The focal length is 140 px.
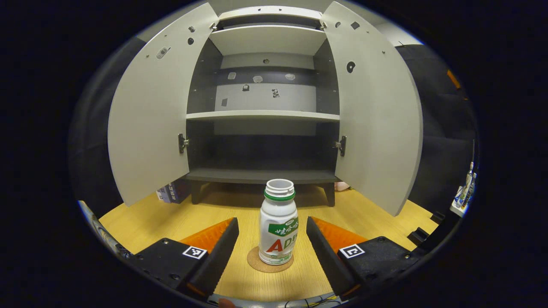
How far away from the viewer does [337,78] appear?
34.2 centimetres

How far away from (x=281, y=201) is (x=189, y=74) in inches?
18.21

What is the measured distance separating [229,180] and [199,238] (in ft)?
0.930

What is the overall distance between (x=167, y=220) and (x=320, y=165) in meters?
0.563

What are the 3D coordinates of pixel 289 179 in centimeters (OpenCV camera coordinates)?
(4.5, 7.3, 37.4)

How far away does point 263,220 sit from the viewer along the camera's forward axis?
164 mm

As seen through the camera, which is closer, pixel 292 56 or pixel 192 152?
pixel 192 152

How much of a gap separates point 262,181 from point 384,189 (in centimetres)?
30.2

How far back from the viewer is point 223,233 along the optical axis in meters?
0.109

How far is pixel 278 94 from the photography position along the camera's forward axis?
0.592 meters

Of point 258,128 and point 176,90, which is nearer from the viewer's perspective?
point 176,90

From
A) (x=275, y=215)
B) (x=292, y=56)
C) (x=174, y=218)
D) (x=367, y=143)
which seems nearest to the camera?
(x=275, y=215)

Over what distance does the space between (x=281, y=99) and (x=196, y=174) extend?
1.677ft

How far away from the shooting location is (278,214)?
156 millimetres

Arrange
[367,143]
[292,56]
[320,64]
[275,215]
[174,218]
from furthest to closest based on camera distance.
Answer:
[292,56] > [320,64] > [174,218] > [367,143] > [275,215]

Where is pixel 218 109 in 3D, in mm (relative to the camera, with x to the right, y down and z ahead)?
(-271, -258, 598)

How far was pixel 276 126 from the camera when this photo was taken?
0.590m

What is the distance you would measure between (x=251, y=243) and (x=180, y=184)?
330 mm

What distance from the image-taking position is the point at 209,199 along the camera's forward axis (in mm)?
433

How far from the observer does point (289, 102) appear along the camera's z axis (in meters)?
0.605

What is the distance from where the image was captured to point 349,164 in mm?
306

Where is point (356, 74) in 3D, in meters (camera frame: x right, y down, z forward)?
(0.204, -0.227, 0.232)

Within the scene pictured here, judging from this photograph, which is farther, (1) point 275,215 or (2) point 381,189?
(2) point 381,189
